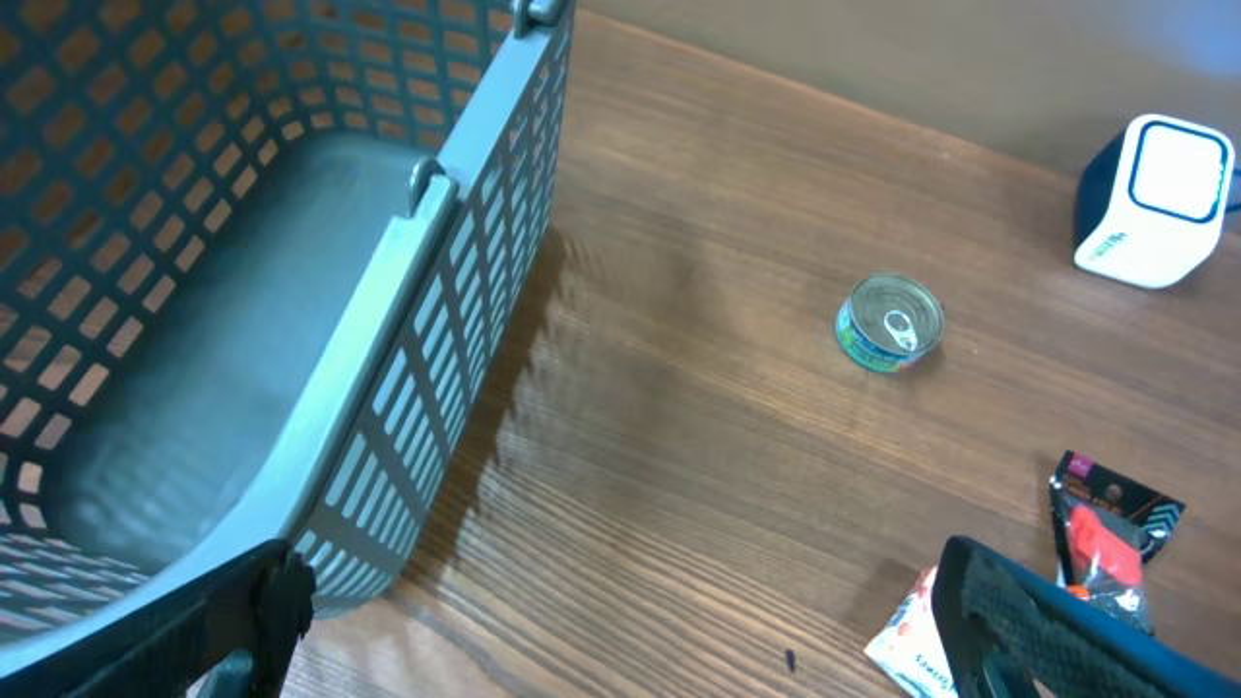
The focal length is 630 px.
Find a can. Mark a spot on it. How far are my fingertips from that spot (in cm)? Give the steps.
Where the fingertips would meet: pixel (615, 572), depth ≈ 9.5 cm
Can: pixel (889, 320), depth ≈ 48.6 cm
Forward = object depth - fingertip depth = 48.6 - 9.5 = 39.1 cm
Right of the fingertips ≈ 20.8 cm
Down from the fingertips ≈ -5.6 cm
Distance = √(forward² + right² + down²) = √(39.1² + 20.8² + (-5.6)²) = 44.6 cm
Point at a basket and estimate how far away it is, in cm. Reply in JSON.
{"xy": [278, 156], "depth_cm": 50.7}
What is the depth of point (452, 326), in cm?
29.7
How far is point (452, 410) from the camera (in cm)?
35.3
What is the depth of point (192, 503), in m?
0.390
